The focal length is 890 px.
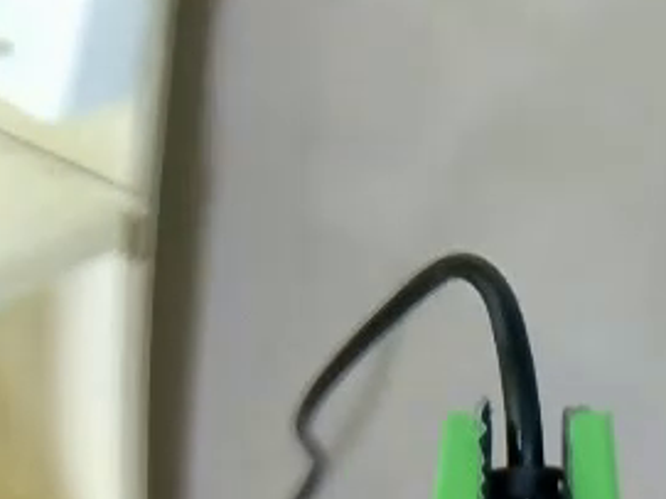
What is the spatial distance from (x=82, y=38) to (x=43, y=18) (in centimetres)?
1.9

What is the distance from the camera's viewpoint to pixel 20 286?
1.016ft

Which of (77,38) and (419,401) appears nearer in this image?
(77,38)

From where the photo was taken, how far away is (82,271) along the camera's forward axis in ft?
1.228

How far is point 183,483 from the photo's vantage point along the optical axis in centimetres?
49.5

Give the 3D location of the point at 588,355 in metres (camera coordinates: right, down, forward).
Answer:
(0.103, 0.044, 0.351)

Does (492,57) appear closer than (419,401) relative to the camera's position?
Yes

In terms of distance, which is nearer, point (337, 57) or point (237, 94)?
point (337, 57)

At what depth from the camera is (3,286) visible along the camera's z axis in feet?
0.989

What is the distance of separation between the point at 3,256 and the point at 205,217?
13.4 cm

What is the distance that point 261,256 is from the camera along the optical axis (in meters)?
0.415

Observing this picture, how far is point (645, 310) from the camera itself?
13.11 inches

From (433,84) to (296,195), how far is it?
0.084m

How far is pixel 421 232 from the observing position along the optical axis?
0.370 metres

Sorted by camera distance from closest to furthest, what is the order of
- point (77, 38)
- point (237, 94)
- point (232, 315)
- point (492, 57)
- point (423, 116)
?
point (77, 38) < point (492, 57) < point (423, 116) < point (237, 94) < point (232, 315)

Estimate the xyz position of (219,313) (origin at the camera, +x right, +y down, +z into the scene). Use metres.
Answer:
(-0.056, 0.031, 0.439)

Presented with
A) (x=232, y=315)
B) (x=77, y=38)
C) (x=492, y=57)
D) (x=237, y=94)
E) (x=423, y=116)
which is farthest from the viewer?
(x=232, y=315)

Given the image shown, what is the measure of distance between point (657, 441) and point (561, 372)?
5.0cm

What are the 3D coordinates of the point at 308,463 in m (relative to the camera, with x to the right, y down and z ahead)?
(-0.014, 0.108, 0.443)

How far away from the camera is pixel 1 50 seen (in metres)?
0.329

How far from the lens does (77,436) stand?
0.417m

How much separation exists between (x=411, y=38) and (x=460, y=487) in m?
0.250
